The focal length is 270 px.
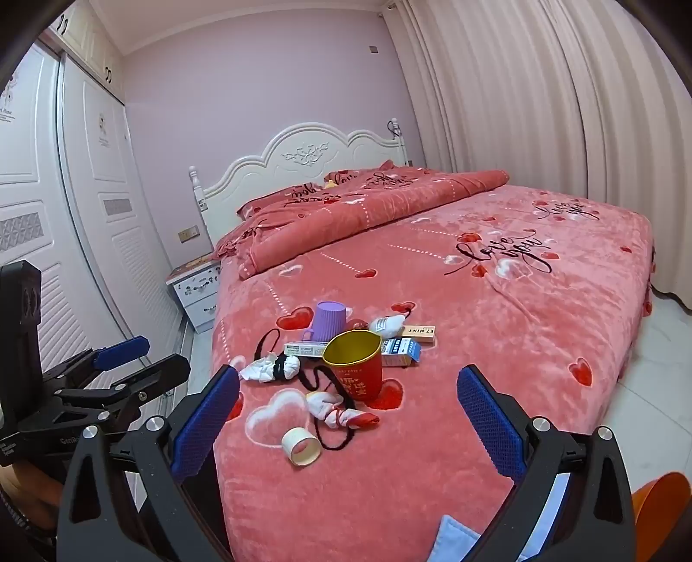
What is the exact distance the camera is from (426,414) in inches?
11.40

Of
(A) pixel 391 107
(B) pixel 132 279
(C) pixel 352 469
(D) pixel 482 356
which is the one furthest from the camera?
(A) pixel 391 107

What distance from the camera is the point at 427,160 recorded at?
2.280m

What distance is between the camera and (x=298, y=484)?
237 millimetres

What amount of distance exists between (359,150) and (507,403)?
7.925ft

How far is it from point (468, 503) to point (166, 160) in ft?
7.658

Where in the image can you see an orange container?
(662, 515)

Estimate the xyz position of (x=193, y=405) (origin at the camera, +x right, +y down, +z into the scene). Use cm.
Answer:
(-5.4, 4.0, 7.8)

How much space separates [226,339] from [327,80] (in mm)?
2289

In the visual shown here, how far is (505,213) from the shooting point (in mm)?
918

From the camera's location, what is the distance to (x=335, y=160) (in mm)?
2066

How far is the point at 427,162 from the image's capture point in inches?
89.67

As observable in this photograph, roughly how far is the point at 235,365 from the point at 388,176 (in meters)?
1.558

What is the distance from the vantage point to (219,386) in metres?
0.093

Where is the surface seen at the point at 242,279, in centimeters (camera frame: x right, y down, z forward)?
(-38.0, -5.4, 94.3)

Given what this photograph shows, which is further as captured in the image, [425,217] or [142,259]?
[142,259]

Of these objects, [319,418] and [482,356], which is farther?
[482,356]

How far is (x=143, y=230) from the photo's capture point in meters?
1.410
